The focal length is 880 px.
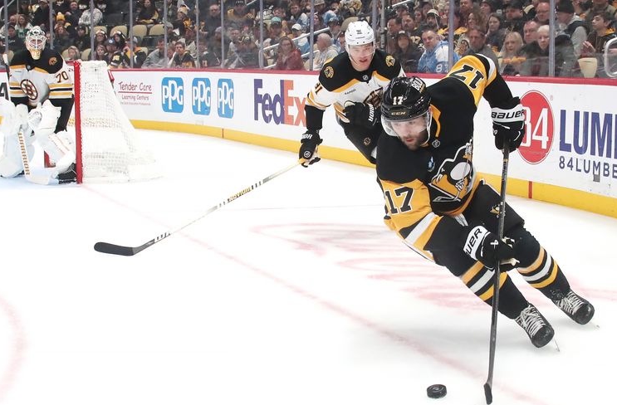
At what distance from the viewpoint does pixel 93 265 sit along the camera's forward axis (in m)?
4.56

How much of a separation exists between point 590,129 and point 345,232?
176cm

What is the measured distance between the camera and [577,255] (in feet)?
15.3

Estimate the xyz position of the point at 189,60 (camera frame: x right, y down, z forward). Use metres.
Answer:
(-1.64, -1.96, 12.07)

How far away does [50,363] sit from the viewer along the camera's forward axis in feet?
9.95

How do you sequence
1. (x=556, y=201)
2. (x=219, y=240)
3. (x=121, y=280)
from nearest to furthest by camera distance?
(x=121, y=280)
(x=219, y=240)
(x=556, y=201)

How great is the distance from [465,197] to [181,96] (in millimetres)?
9667

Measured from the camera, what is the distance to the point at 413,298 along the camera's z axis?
3844mm

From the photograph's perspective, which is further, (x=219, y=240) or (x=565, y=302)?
(x=219, y=240)

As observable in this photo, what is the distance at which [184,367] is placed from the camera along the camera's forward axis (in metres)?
2.98

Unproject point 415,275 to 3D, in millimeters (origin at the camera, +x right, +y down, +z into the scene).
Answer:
(521, 357, 4262)

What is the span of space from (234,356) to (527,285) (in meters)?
1.61

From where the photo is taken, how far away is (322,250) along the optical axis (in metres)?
4.91

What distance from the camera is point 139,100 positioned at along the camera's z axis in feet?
43.6

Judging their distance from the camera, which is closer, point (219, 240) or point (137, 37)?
point (219, 240)

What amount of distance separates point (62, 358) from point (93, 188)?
436cm

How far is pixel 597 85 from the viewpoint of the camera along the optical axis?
5714mm

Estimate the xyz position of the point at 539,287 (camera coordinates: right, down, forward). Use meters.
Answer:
(0.86, 0.32, 3.29)

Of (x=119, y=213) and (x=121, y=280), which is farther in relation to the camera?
(x=119, y=213)

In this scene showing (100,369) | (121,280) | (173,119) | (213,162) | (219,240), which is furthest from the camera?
(173,119)

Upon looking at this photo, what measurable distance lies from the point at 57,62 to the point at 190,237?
3073 millimetres

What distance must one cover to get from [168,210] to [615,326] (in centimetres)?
363

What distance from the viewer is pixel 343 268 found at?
446 centimetres
